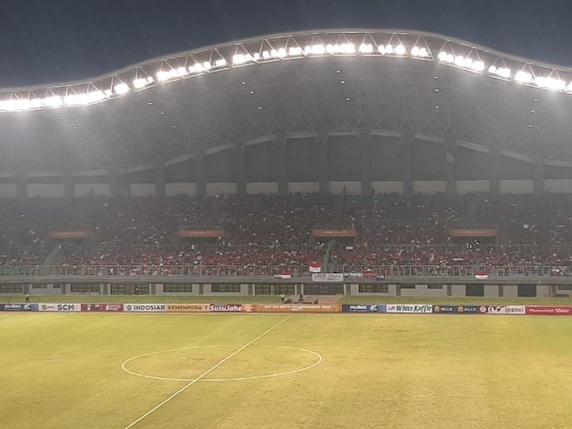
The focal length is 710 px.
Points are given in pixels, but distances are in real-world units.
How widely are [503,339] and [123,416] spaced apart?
23.1 m

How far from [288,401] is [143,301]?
123ft

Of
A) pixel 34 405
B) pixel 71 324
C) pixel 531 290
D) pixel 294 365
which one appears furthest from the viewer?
pixel 531 290

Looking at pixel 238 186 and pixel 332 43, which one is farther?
pixel 238 186

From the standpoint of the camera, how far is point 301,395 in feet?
91.5

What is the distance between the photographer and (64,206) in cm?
8169

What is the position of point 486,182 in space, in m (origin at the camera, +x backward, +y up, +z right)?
(-73.57, 3.41, 21.26)

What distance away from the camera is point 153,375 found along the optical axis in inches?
1275

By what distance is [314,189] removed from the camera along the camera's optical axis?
253 feet

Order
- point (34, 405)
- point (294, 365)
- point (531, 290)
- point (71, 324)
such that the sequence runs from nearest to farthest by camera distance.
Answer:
point (34, 405) → point (294, 365) → point (71, 324) → point (531, 290)

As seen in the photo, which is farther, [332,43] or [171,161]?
[171,161]

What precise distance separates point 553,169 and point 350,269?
1045 inches

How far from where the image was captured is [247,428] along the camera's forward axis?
2357 centimetres

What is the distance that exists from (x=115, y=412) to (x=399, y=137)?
2121 inches

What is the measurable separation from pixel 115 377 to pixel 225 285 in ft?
110

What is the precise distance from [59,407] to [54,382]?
4.79 meters

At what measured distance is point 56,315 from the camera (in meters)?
55.1

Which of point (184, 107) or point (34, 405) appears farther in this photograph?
point (184, 107)

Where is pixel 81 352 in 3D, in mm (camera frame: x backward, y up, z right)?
(-38960, -7336, -10866)

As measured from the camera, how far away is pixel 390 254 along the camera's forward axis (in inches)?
2544

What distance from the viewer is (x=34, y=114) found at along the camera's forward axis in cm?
6721

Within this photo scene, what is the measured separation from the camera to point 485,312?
50888 millimetres

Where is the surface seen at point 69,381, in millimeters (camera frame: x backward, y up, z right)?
(-31798, -7218, -9352)
